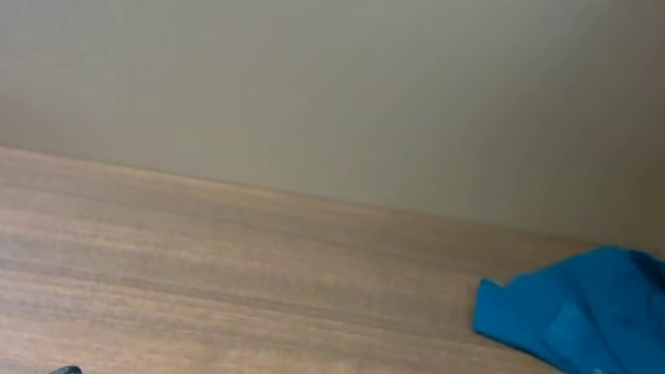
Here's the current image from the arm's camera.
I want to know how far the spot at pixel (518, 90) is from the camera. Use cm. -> It's roughly 56.7 cm from the lens.
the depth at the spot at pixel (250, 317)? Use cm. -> It's 40.1 cm away.
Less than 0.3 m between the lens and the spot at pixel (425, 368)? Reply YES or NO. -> NO
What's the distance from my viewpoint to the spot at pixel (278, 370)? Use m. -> It's 0.354 m away.
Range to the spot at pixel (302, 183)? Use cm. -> It's about 61.9 cm away.
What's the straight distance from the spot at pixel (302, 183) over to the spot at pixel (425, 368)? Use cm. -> The distance is about 29.5 cm.
